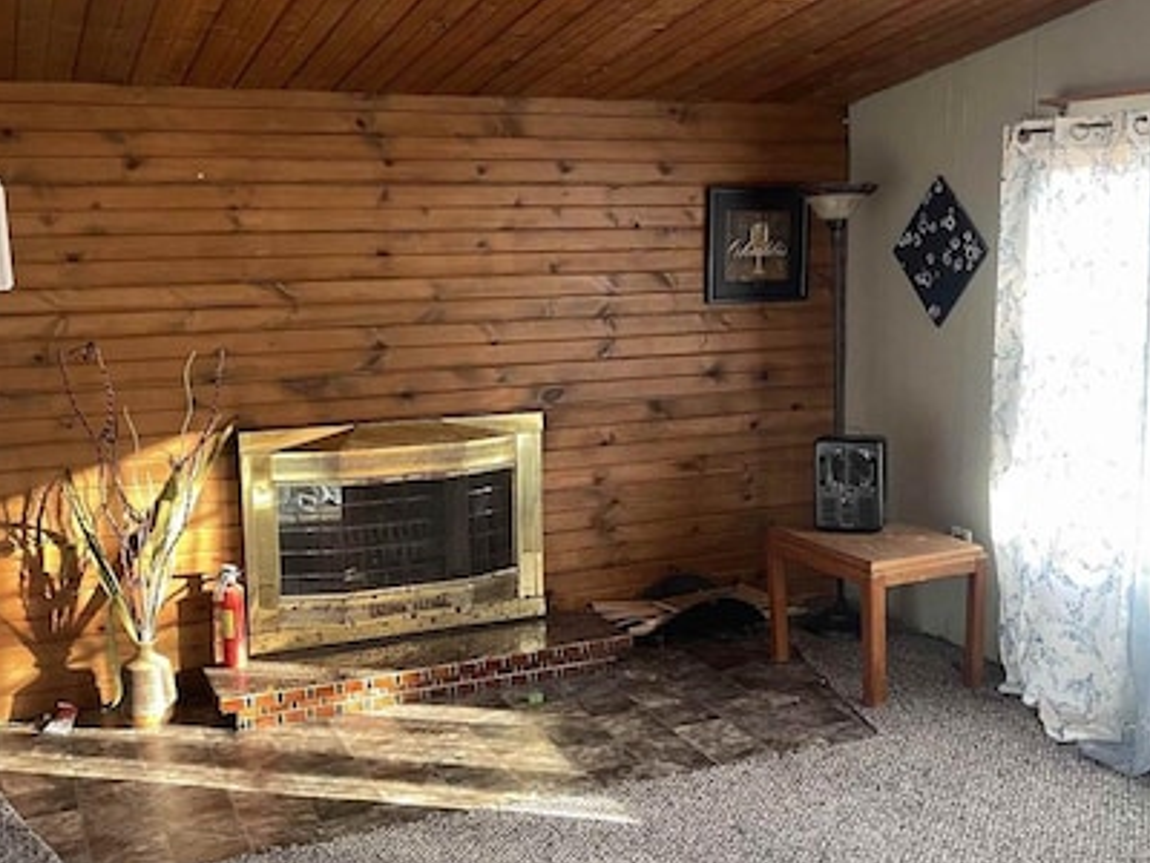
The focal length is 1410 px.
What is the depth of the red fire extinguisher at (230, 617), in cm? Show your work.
Endpoints: (229, 564), (231, 668)
Actual size ≈ 34.5 cm
Size in the image = √((231 - 229)² + (668 - 564)²) = 104 px
Depth = focal length × actual size / size in the image = 1410 × 34.5 / 104 = 467.7 cm
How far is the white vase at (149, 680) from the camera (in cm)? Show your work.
Endpoints: (150, 642), (150, 730)
Actual size ≈ 27.9 cm
Size in the image = 730 - 642 = 88 px
Depth = focal length × actual size / size in the image = 1410 × 27.9 / 88 = 447.0 cm
